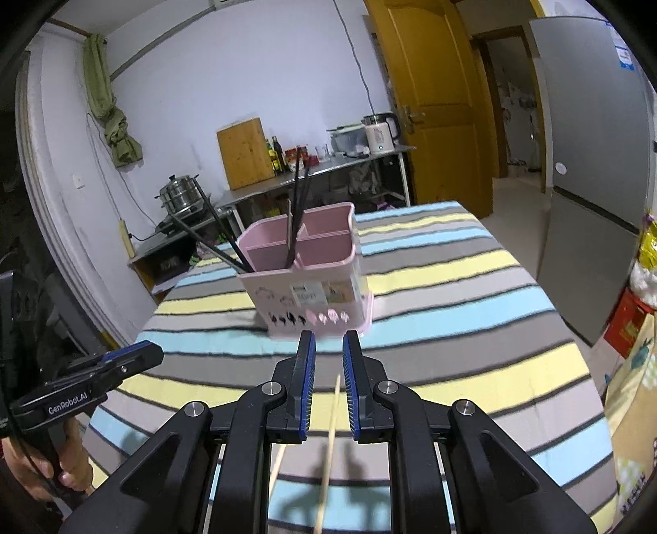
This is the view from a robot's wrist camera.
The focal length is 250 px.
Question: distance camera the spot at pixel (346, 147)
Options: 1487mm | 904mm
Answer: 1487mm

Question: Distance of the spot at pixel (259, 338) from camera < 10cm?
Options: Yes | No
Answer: No

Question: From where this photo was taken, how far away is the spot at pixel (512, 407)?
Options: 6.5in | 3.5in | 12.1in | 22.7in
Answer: 6.5in

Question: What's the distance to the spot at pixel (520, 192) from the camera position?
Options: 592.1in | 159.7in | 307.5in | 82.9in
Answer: 82.9in

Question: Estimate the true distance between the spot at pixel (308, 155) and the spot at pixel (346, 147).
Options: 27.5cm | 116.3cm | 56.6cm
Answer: 27.5cm

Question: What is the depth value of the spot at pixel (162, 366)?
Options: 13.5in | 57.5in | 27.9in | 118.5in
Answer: 13.5in

